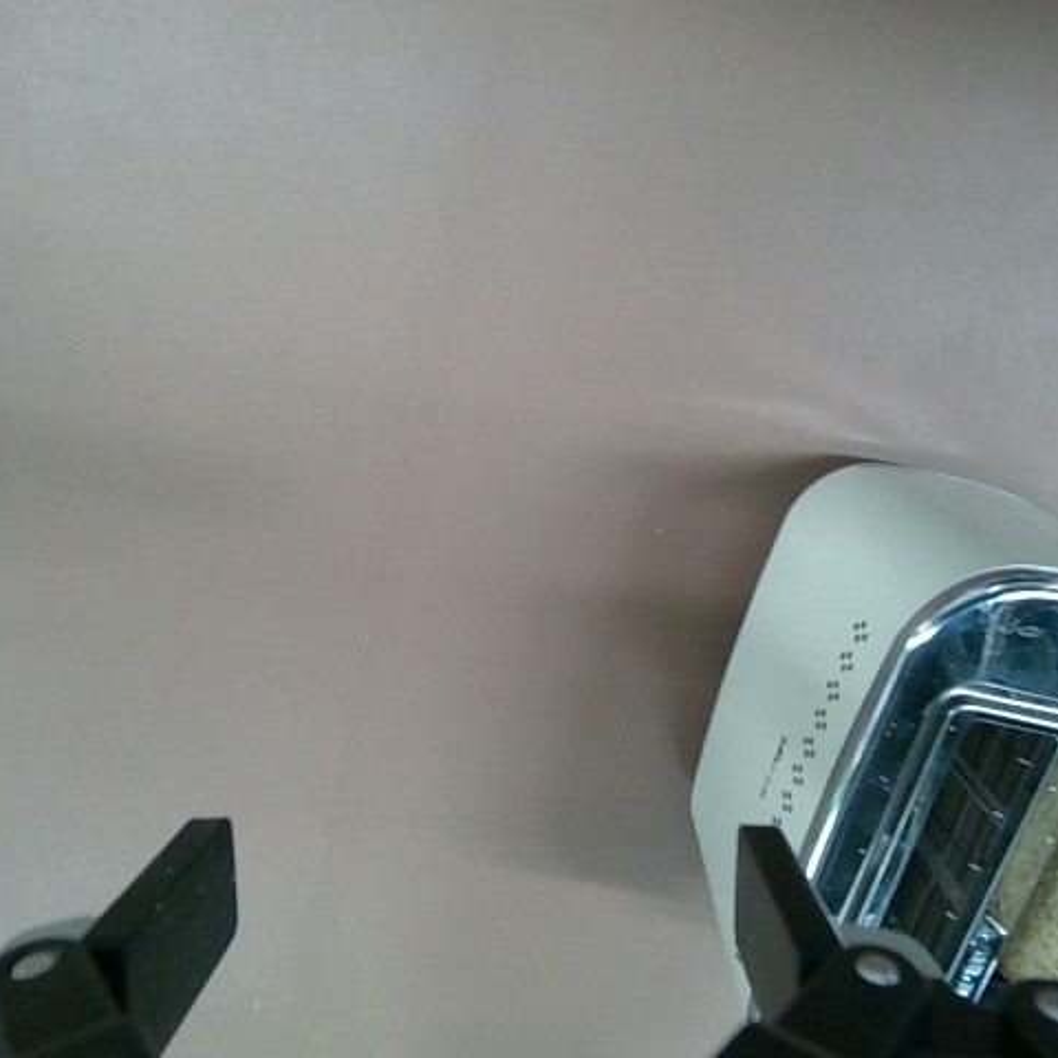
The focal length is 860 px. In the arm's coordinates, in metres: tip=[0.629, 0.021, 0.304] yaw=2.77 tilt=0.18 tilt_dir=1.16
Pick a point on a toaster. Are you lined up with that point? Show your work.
Toaster: pixel (937, 638)
Spot straight below the gripper: (527, 479)
Error right in the image ≈ 0.144 m
Error up in the image ≈ -0.016 m
Image right, in the arm's axes = (cos(yaw), sin(yaw)) = (cos(2.77), sin(2.77)) = (-0.932, 0.363)
Image up, in the arm's axes = (-sin(yaw), cos(yaw)) = (-0.363, -0.932)
Move = error right × image right + error up × image up = 0.144 × (-0.932, 0.363) + (-0.016) × (-0.363, -0.932) = (-0.128, 0.067) m
Target = tip + move = (0.629, 0.021) + (-0.128, 0.067) = (0.501, 0.088) m
Length of the move = √((-0.128)² + 0.067²) = 0.144 m
Lined up (within 0.02 m)? 0.144 ≥ 0.02, so no
